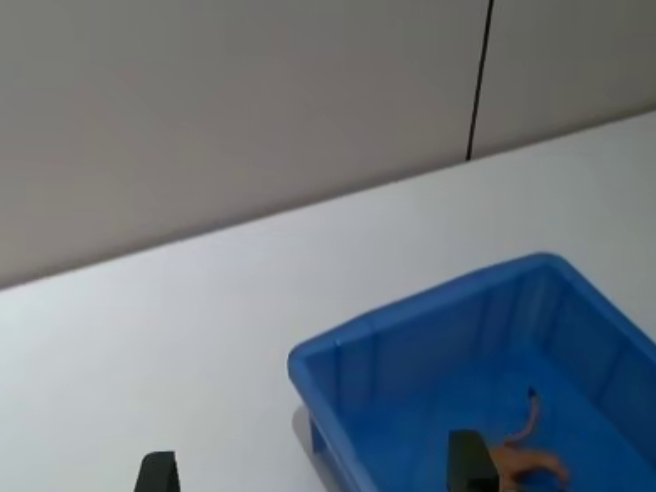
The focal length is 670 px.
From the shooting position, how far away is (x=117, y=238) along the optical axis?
18.68 inches

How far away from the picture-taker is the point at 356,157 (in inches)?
20.79

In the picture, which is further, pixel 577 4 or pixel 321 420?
pixel 577 4

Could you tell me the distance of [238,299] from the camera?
1.480 ft

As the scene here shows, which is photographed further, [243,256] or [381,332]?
[243,256]

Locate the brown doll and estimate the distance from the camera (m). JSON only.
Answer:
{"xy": [516, 474], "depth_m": 0.347}

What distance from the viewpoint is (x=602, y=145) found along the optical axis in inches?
23.31

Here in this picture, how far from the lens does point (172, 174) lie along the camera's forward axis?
0.464m

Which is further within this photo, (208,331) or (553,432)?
(208,331)

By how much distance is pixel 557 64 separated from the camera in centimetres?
55.9

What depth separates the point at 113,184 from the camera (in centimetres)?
44.8

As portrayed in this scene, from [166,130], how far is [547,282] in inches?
10.24

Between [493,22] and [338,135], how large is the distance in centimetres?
14.4

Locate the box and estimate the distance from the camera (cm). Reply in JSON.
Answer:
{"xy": [424, 322], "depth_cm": 36.1}

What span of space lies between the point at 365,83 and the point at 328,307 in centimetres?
16.8

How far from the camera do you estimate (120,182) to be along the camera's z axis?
1.475 ft

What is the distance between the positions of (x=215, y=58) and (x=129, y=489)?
0.872ft

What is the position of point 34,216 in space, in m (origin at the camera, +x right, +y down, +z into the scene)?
(-0.198, -0.020, 0.436)

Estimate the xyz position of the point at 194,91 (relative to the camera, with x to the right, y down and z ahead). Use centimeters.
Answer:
(-8.8, -10.2, 43.3)
